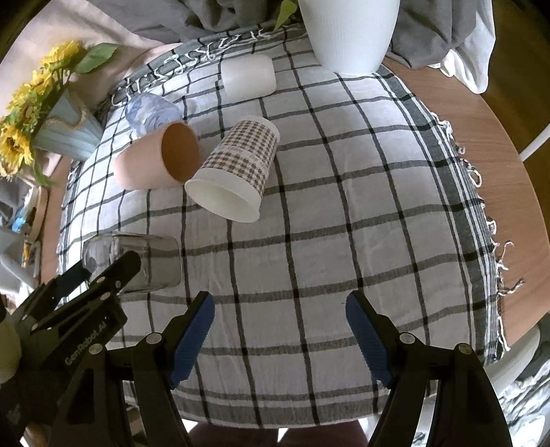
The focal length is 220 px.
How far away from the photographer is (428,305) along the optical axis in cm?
16.2

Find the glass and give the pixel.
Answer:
(153, 263)

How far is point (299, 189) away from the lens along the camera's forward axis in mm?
223

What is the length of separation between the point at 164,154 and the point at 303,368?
0.896 ft

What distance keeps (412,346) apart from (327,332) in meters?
0.13

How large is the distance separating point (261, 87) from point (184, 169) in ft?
0.47

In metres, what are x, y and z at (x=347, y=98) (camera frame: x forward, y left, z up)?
(0.250, -0.095, 0.169)

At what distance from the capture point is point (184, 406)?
173 mm

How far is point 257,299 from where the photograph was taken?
19.8cm

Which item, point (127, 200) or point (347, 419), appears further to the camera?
point (127, 200)

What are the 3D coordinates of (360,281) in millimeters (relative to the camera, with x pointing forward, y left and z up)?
(185, -78, -52)

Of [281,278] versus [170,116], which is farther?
[170,116]

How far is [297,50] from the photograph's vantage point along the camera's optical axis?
0.30 metres

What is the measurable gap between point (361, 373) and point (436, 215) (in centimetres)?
17.4

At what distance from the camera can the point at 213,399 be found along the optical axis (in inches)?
6.77

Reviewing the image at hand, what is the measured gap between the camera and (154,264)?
0.18m

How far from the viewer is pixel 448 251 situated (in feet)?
0.56

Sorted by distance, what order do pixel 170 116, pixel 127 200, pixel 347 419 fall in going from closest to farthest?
1. pixel 347 419
2. pixel 170 116
3. pixel 127 200
